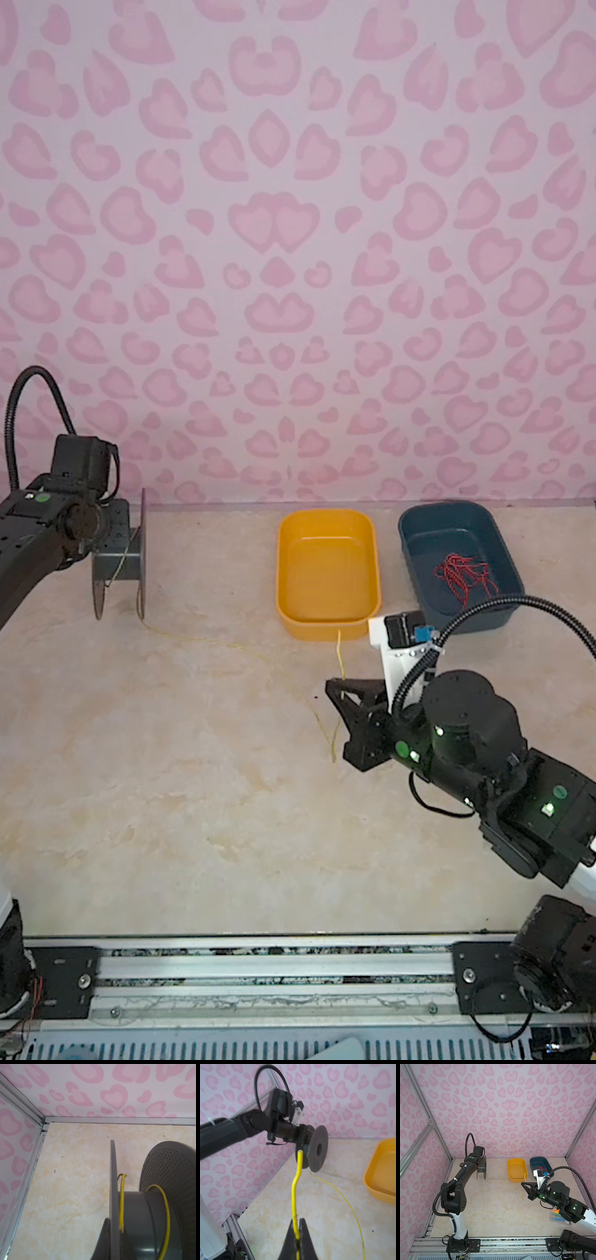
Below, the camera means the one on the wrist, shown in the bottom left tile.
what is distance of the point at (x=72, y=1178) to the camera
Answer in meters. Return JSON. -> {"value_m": 0.32}
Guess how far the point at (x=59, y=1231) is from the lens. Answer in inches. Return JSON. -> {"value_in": 11}
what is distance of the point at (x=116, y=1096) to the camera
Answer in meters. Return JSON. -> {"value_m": 0.29}
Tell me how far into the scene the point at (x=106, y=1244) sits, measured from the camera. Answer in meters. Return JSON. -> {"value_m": 0.07}
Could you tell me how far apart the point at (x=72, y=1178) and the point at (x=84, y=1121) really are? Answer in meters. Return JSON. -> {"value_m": 0.18}
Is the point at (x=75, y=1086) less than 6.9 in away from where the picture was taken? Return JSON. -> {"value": false}
